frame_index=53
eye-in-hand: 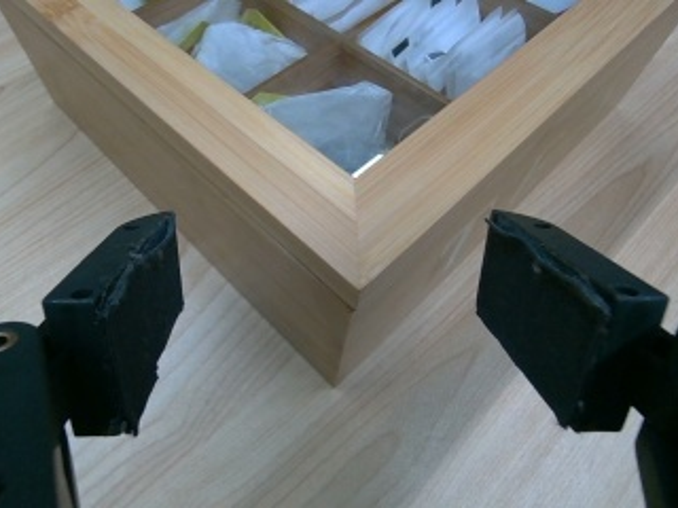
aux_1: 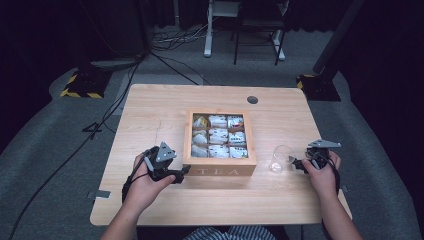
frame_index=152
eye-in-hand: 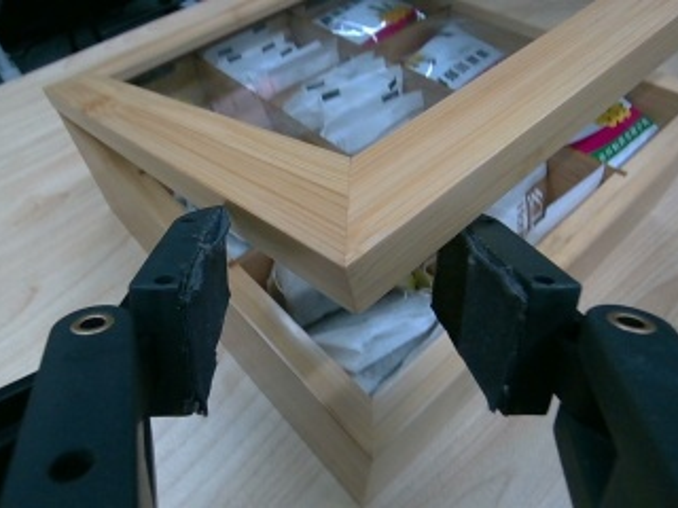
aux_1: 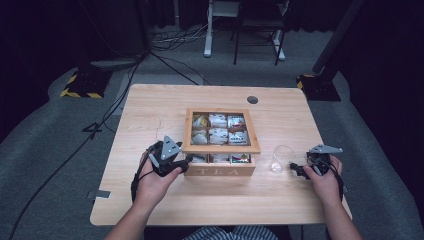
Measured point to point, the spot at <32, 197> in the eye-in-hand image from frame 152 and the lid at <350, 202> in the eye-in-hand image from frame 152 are 28.6cm apart.
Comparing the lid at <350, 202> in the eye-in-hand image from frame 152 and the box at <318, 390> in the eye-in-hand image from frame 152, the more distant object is the box.
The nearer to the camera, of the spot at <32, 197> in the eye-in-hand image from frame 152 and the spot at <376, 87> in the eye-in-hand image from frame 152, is the spot at <376, 87> in the eye-in-hand image from frame 152.
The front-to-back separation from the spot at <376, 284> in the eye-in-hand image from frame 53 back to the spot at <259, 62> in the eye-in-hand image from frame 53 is 5.9cm.
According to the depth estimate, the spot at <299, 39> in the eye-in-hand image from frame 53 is 18.5cm from the camera.
